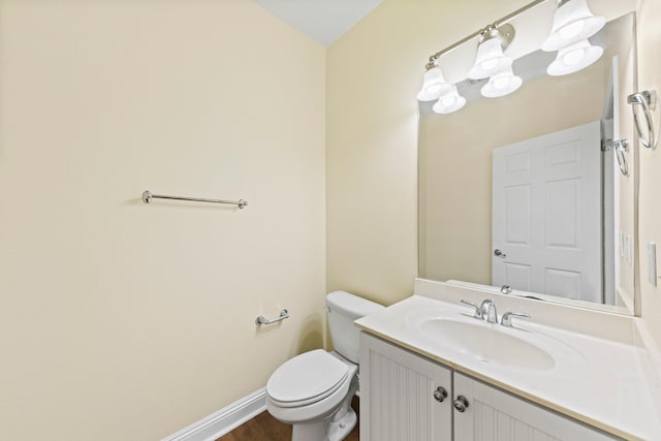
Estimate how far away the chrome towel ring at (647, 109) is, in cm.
63.9
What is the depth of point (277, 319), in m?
1.575
